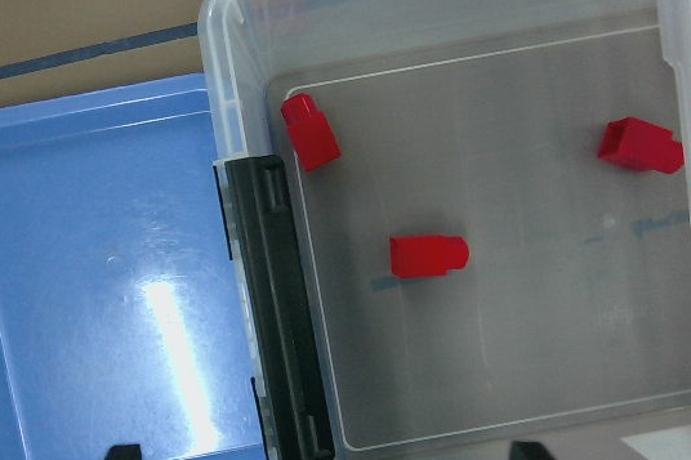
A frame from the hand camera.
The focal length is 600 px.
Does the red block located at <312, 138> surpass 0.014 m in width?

yes

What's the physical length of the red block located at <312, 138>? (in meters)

0.058

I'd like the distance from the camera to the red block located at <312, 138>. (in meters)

0.456

